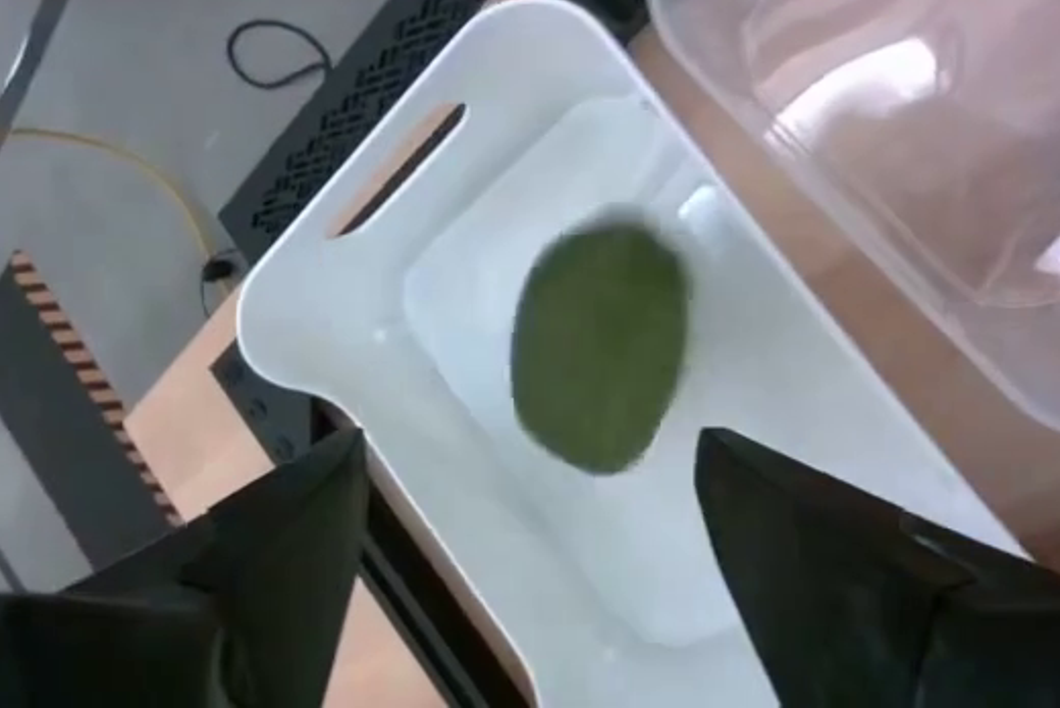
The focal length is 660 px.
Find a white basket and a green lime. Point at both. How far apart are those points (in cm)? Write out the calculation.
White basket: pixel (422, 280), depth ~ 26.2 cm
Green lime: pixel (600, 349), depth ~ 23.6 cm
Offset in the image plane ~ 7.1 cm
Depth offset = 26.2 - 23.6 = 2.6 cm
Distance = sqrt(offset in the image plane**2 + depth offset**2) = sqrt(7.1**2 + 2.6**2) = 7.6 cm
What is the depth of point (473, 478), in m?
0.241
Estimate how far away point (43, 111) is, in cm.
171.3
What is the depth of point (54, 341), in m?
1.781
